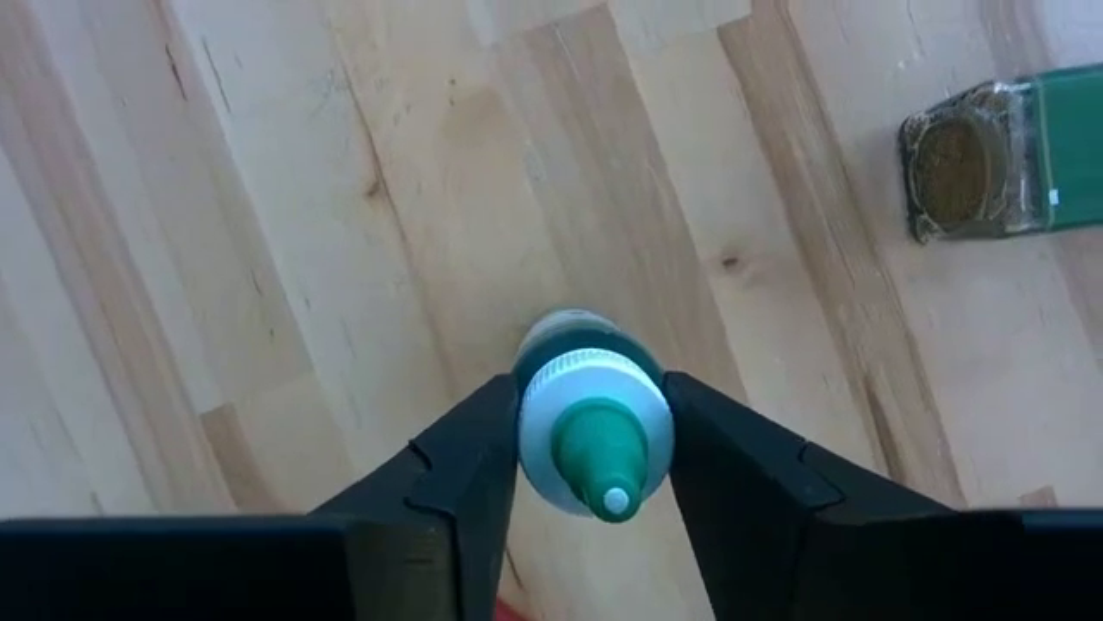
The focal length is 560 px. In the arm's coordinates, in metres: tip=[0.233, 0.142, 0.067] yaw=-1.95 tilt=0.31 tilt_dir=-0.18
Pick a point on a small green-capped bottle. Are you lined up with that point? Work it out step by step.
Small green-capped bottle: pixel (592, 432)
Going straight down, the gripper lands at: (601, 405)
Offset right in the picture ≈ -0.003 m
Offset up in the picture ≈ 0.001 m
Picture right, in the arm's axes = (cos(yaw), sin(yaw)) = (cos(-1.95), sin(-1.95)) = (-0.370, -0.929)
Picture up, in the arm's axes = (-sin(yaw), cos(yaw)) = (0.929, -0.370)
Move = offset right × picture right + offset up × picture up = -0.003 × (-0.370, -0.929) + 0.001 × (0.929, -0.370) = (0.002, 0.002) m
Goal = tip + move = (0.233, 0.142) + (0.002, 0.002) = (0.235, 0.144) m
Distance to move = √(0.002² + 0.002²) = 0.003 m
Lined up (within 0.02 m)? 0.003 < 0.02, so yes
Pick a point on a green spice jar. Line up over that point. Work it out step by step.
Green spice jar: pixel (974, 166)
Going straight down, the gripper lands at: (601, 405)
Offset right in the picture ≈ 0.103 m
Offset up in the picture ≈ 0.055 m
Picture right, in the arm's axes = (cos(yaw), sin(yaw)) = (cos(-1.95), sin(-1.95)) = (-0.370, -0.929)
Picture up, in the arm's axes = (-sin(yaw), cos(yaw)) = (0.929, -0.370)
Move = offset right × picture right + offset up × picture up = 0.103 × (-0.370, -0.929) + 0.055 × (0.929, -0.370) = (0.013, -0.116) m
Goal = tip + move = (0.233, 0.142) + (0.013, -0.116) = (0.246, 0.026) m
Distance to move = √(0.013² + (-0.116)²) = 0.117 m
Already lined up (within 0.02 m)? 0.117 ≥ 0.02, so no
